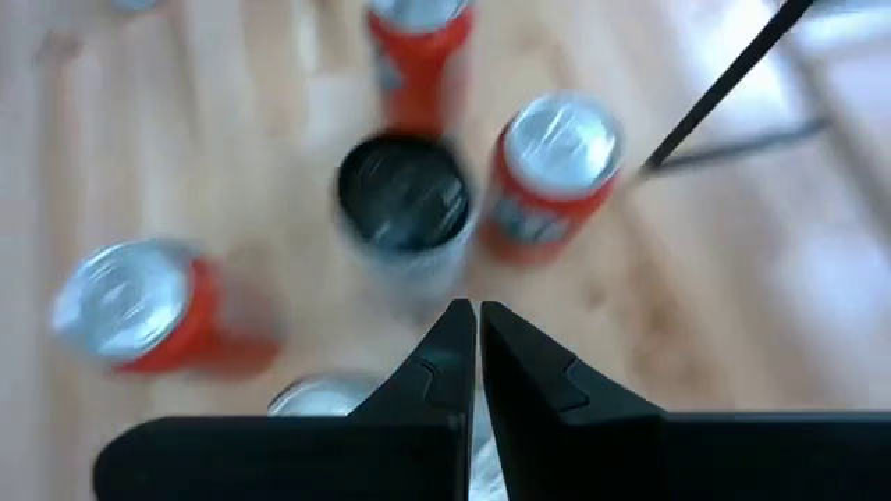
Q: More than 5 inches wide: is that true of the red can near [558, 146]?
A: no
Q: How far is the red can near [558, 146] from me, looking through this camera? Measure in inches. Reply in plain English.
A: About 8.6 inches from the camera.
